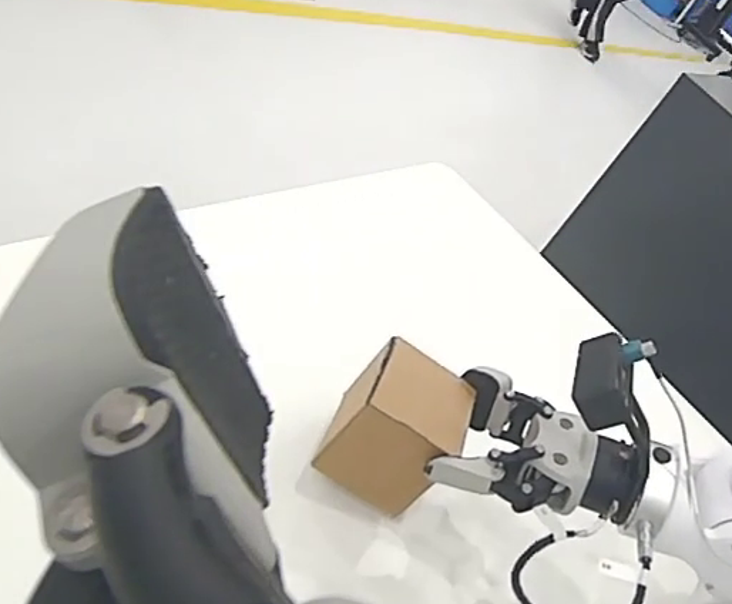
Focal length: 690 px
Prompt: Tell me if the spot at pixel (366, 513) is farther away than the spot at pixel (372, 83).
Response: No.

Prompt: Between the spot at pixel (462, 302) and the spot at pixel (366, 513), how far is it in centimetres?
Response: 29

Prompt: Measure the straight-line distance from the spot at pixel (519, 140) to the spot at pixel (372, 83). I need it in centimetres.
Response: 70

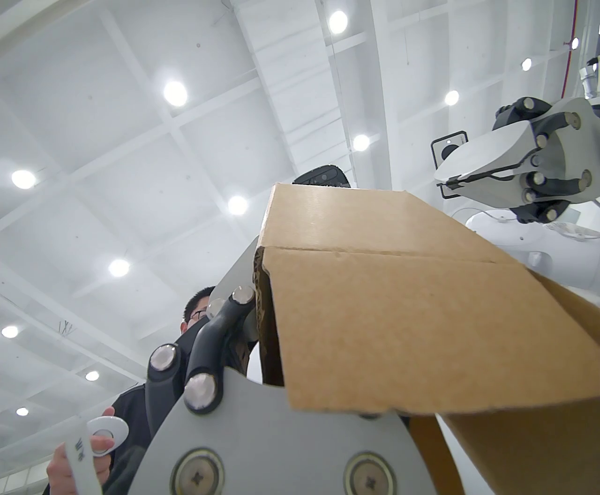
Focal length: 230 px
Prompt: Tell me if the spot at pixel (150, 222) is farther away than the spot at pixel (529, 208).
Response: Yes.

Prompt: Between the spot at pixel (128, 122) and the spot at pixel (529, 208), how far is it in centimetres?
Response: 414

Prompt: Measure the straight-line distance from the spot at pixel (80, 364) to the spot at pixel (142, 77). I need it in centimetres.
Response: 543

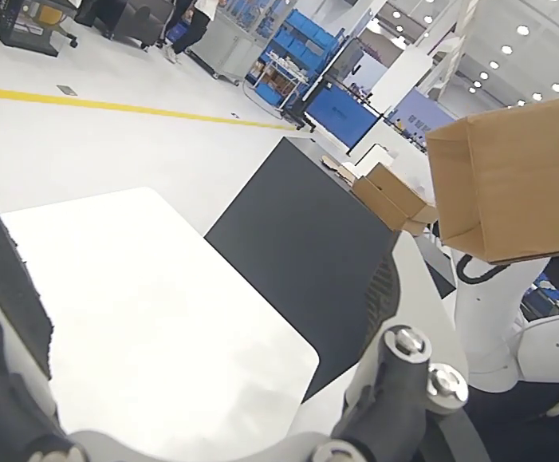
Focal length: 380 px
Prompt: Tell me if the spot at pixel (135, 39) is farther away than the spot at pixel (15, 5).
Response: Yes.

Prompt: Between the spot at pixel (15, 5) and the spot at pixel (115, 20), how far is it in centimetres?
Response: 177

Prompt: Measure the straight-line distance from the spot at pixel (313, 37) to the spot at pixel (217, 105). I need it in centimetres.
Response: 197

